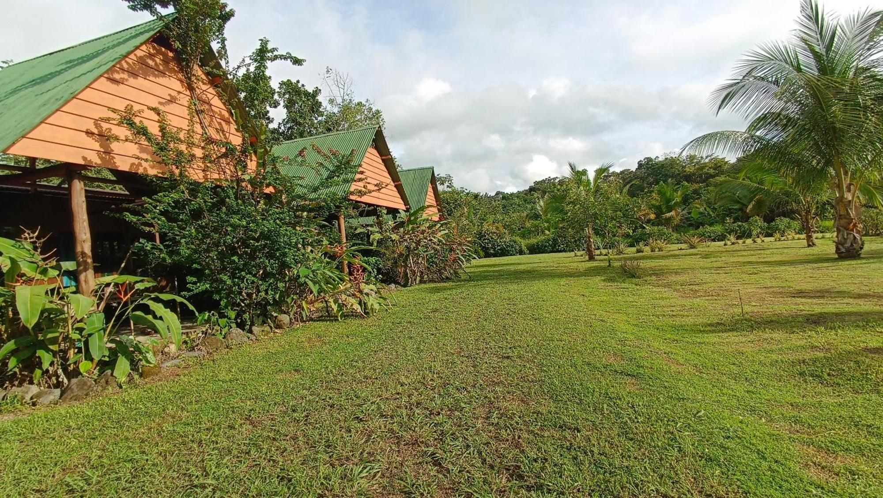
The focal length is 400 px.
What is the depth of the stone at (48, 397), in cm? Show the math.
Edges: (31, 399), (60, 394)
True span: about 27.5 cm
Span in pixels = sqrt((60 - 31)^2 + (399 - 394)^2) = 29 px
Distance = focal length * true span / span in pixels = 400 * 27.5 / 29 = 379.3 cm
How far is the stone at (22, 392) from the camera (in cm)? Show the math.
Edges: (4, 398), (40, 389)
True span: about 33.2 cm
Span in pixels = sqrt((40 - 4)^2 + (398 - 389)^2) = 37 px
Distance = focal length * true span / span in pixels = 400 * 33.2 / 37 = 358.9 cm
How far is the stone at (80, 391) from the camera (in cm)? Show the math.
Edges: (62, 392), (96, 386)
True span: about 32.1 cm
Span in pixels = sqrt((96 - 62)^2 + (392 - 386)^2) = 35 px
Distance = focal length * true span / span in pixels = 400 * 32.1 / 35 = 366.9 cm
